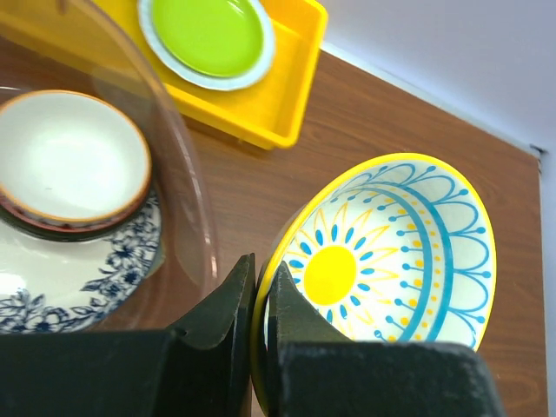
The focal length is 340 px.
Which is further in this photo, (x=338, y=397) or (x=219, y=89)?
(x=219, y=89)

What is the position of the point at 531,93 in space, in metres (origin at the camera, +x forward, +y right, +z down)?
(0.645, 0.477, -0.227)

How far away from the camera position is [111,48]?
0.291m

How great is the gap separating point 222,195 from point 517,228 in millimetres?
643

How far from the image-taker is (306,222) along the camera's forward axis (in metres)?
0.154

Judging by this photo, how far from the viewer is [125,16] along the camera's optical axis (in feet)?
1.445

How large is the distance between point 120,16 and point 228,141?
211 millimetres

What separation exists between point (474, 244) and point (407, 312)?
48mm

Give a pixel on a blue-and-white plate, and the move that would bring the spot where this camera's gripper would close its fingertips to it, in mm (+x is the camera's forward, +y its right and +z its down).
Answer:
(78, 269), offset (167, -185, 31)

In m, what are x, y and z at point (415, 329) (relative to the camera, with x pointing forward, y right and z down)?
(0.171, 0.067, 0.060)

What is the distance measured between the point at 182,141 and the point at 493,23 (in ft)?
1.713

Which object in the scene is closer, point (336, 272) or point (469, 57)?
point (336, 272)

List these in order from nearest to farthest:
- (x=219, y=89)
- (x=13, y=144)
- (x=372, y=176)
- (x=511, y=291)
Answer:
(x=372, y=176) < (x=13, y=144) < (x=219, y=89) < (x=511, y=291)

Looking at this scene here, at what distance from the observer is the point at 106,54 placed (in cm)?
30.7

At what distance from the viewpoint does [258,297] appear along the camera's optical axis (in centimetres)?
10.9

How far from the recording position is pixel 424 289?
6.88 inches

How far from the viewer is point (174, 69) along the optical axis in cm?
41.9

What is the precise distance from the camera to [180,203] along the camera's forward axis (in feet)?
1.076
